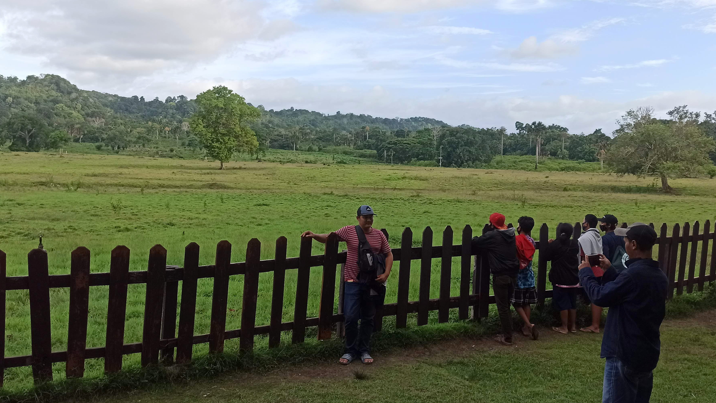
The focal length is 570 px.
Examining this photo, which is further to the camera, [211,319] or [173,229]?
[173,229]

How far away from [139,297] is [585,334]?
7.29 meters

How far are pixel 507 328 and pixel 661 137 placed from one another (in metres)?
48.5

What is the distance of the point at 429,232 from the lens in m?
6.85

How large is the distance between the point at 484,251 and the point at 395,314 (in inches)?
55.1

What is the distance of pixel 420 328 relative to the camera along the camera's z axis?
708cm

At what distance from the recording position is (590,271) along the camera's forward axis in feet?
13.5

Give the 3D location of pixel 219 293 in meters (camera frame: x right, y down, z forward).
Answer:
(-1.37, 0.91, 5.74)

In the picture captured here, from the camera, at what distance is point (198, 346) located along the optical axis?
6830 mm

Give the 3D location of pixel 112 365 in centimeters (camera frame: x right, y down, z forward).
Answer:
(-226, 150, 537)

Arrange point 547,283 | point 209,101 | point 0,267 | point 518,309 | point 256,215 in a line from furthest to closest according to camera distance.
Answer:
point 209,101 → point 256,215 → point 547,283 → point 518,309 → point 0,267

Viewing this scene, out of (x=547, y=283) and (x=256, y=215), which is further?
(x=256, y=215)

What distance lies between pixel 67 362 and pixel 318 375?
2311mm

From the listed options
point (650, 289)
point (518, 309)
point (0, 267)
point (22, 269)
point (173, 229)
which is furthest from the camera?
point (173, 229)

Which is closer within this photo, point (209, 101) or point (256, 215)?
point (256, 215)

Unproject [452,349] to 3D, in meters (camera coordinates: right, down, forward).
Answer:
(1.12, 1.75, 6.76)

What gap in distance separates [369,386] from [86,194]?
90.7ft

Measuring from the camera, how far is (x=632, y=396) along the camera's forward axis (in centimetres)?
395

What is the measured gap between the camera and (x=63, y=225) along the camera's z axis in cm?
1891

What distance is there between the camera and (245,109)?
64.5 metres

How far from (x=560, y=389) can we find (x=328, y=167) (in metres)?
64.0

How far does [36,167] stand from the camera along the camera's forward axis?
48.5 m

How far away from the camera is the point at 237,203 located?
27967 millimetres
